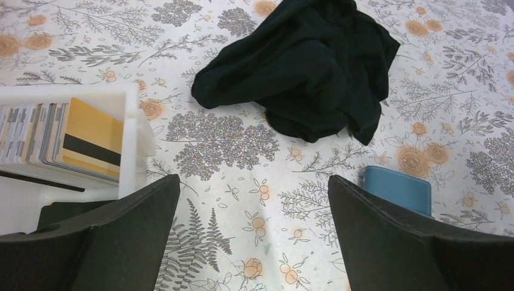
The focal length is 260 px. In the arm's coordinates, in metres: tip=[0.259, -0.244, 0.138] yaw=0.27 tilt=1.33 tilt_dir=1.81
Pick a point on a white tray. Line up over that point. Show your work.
White tray: pixel (132, 142)
Spot straight below the gripper: (238, 223)
Offset right in the picture ≈ -0.092 m
Offset up in the picture ≈ 0.046 m
Picture right, in the arm's axes = (cos(yaw), sin(yaw)) = (cos(0.27), sin(0.27)) = (0.964, 0.267)
Picture up, in the arm's axes = (-sin(yaw), cos(yaw)) = (-0.267, 0.964)
Move = offset right * picture right + offset up * picture up = -0.092 * (0.964, 0.267) + 0.046 * (-0.267, 0.964) = (-0.101, 0.020) m
Target = tip + move = (0.259, -0.244) + (-0.101, 0.020) = (0.158, -0.224) m
Length of the move = sqrt((-0.101)^2 + 0.020^2) = 0.103 m
Lined up before the move (within 0.02 m)? 0.103 >= 0.02, so no
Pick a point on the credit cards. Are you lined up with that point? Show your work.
Credit cards: pixel (60, 136)
Spot straight below the gripper: (238, 223)
Offset right in the picture ≈ -0.147 m
Offset up in the picture ≈ 0.048 m
Picture right, in the arm's axes = (cos(yaw), sin(yaw)) = (cos(0.27), sin(0.27)) = (0.964, 0.267)
Picture up, in the arm's axes = (-sin(yaw), cos(yaw)) = (-0.267, 0.964)
Move = offset right * picture right + offset up * picture up = -0.147 * (0.964, 0.267) + 0.048 * (-0.267, 0.964) = (-0.155, 0.007) m
Target = tip + move = (0.259, -0.244) + (-0.155, 0.007) = (0.104, -0.237) m
Length of the move = sqrt((-0.155)^2 + 0.007^2) = 0.155 m
Lined up (within 0.02 m)? 0.155 >= 0.02, so no
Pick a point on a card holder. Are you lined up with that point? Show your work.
Card holder: pixel (397, 188)
Spot straight below the gripper: (238, 223)
Offset right in the picture ≈ 0.171 m
Offset up in the picture ≈ 0.038 m
Picture right, in the arm's axes = (cos(yaw), sin(yaw)) = (cos(0.27), sin(0.27)) = (0.964, 0.267)
Picture up, in the arm's axes = (-sin(yaw), cos(yaw)) = (-0.267, 0.964)
Move = offset right * picture right + offset up * picture up = 0.171 * (0.964, 0.267) + 0.038 * (-0.267, 0.964) = (0.155, 0.082) m
Target = tip + move = (0.259, -0.244) + (0.155, 0.082) = (0.414, -0.162) m
Length of the move = sqrt(0.155^2 + 0.082^2) = 0.175 m
Lined up (within 0.02 m)? 0.175 >= 0.02, so no
